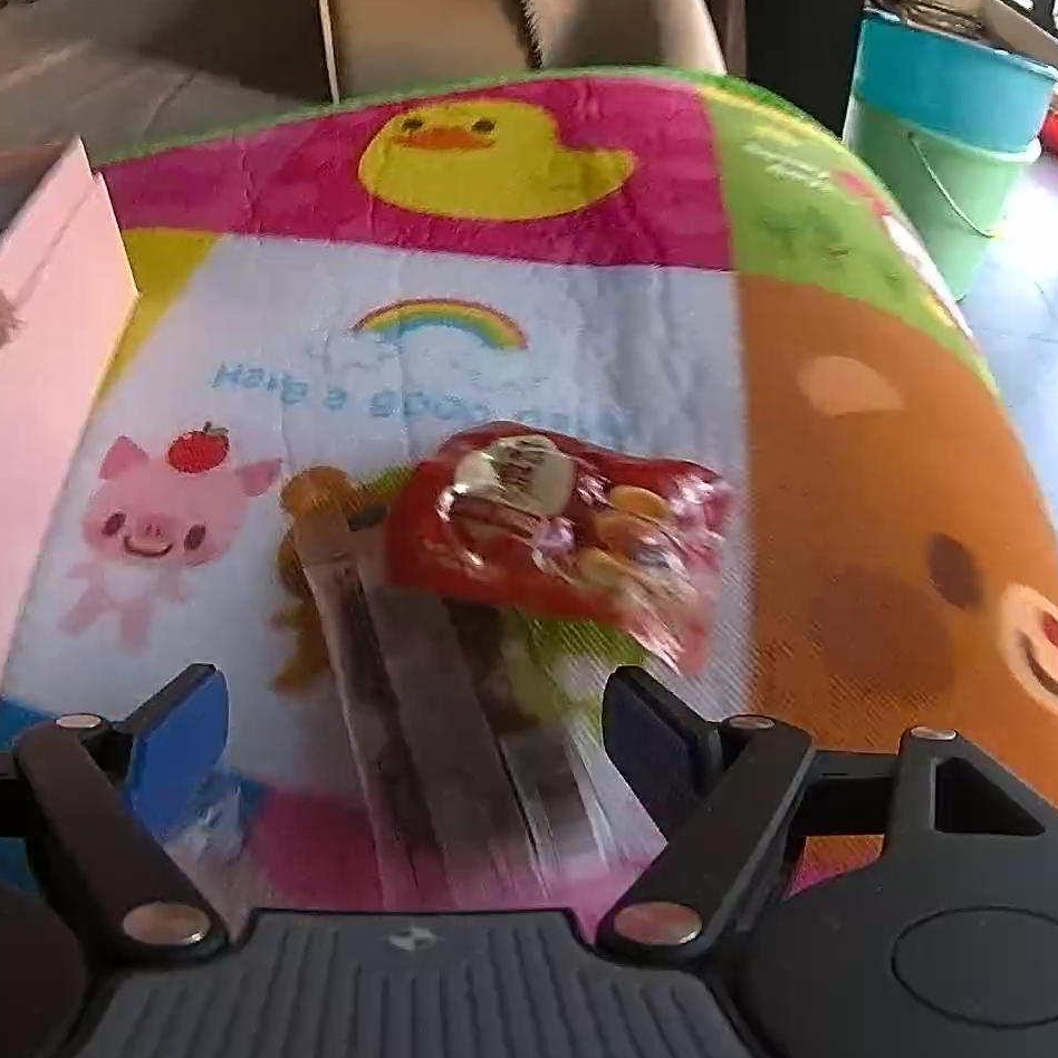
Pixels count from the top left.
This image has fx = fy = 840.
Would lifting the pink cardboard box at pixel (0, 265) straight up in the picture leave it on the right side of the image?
No
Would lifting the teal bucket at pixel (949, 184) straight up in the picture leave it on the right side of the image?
Yes
